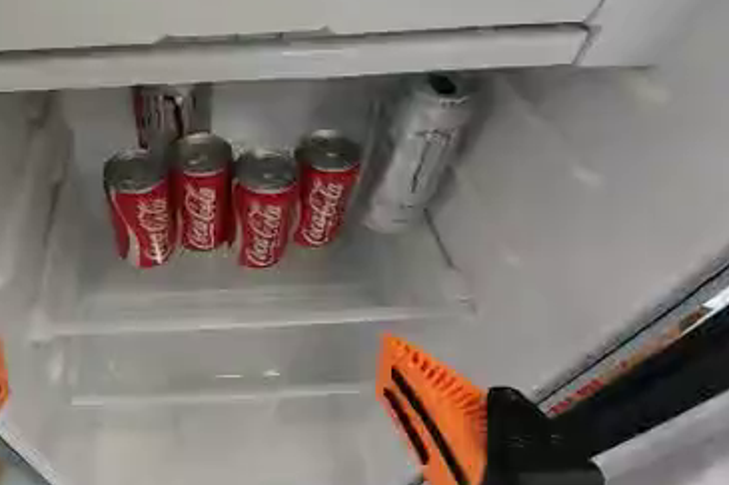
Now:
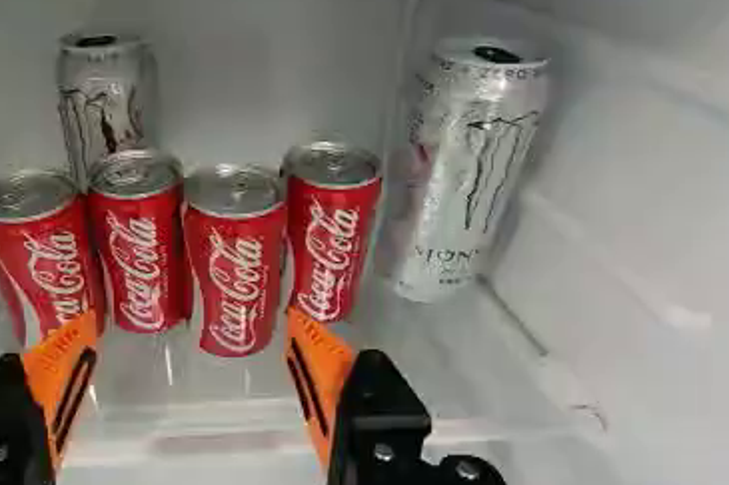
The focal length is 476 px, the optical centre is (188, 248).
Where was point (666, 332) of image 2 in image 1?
[507, 266]
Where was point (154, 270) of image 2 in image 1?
[211, 215]
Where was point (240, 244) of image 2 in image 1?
[269, 207]
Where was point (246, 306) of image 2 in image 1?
[269, 240]
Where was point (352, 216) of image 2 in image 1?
[339, 187]
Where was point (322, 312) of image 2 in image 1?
[316, 240]
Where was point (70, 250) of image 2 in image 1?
[162, 207]
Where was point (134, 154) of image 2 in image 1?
[199, 139]
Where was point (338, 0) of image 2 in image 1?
out of view
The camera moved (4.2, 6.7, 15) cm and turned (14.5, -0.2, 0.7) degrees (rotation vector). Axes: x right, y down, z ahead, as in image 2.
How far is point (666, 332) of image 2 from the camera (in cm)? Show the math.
Match in image 1: (507, 266)
Lens distortion: too large to triangulate
Depth ≈ 20.4 cm
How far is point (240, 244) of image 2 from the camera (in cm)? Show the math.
Match in image 1: (269, 207)
Lens distortion: small
Corrected for the turn = (269, 207) rotated by (-14.5, 0.2, -0.7) degrees = (272, 327)
Parallax in y = 327 − 244 = 83 px
Pixels from centre = 327 − 248 = 79 px
Depth = (focal length × move down − pixels from centre × move ahead) ÷ parallax = (476 × 6.7 − 79 × 15) ÷ 83 = (3189.2 − 1185) ÷ 83 = 2004.2 ÷ 83 = 24.1 cm
